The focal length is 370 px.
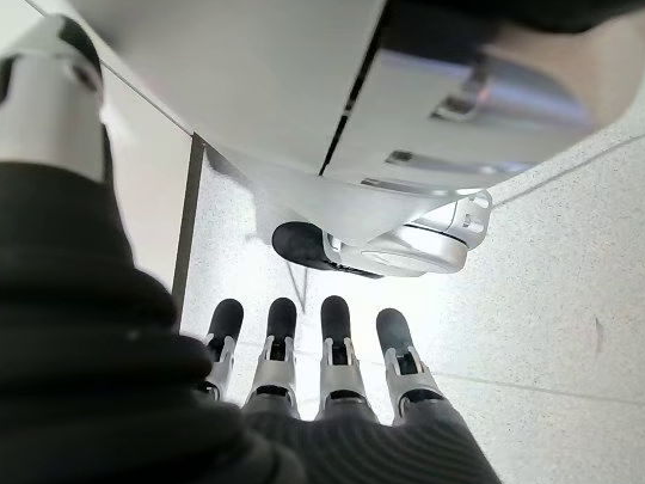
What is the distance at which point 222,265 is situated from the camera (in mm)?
558

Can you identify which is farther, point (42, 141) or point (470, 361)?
point (470, 361)

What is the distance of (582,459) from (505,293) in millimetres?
244

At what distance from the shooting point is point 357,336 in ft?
1.837

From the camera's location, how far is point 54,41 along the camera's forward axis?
7.2cm

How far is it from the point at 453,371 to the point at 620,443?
9.44 inches

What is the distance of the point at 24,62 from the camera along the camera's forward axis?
0.065m

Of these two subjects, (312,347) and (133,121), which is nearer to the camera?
(133,121)

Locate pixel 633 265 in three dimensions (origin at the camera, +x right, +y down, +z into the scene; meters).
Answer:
(0.436, 0.033, 0.574)

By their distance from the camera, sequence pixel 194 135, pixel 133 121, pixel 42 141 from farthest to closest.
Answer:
pixel 194 135 > pixel 133 121 > pixel 42 141

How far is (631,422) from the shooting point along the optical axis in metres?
0.563

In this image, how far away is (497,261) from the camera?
0.568 m

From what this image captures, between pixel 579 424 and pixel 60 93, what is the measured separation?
0.696m

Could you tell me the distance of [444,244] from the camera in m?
0.265

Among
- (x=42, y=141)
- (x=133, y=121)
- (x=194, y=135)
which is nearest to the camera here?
(x=42, y=141)

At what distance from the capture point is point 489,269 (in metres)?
0.567

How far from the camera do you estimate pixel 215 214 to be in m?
0.561

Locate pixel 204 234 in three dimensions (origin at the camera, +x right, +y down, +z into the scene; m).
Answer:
(-0.180, -0.011, 0.559)

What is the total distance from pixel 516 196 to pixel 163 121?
0.493m

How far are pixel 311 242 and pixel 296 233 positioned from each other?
26mm

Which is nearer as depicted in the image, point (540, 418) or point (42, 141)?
point (42, 141)

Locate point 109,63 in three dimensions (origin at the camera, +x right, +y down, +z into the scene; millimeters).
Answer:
(-187, -156, 320)
